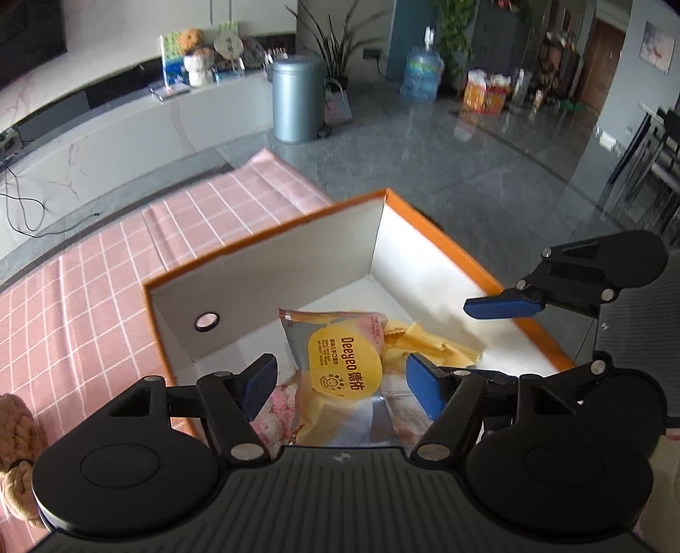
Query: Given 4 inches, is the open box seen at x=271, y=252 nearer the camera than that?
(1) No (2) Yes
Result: (1) No
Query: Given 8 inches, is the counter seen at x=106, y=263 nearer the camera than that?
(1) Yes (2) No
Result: (2) No
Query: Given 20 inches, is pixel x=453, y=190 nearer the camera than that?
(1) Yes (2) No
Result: (2) No
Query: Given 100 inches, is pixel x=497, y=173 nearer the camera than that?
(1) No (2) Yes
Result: (2) Yes
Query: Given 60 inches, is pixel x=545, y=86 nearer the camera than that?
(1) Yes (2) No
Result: (2) No
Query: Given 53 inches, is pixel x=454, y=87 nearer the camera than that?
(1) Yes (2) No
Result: (2) No
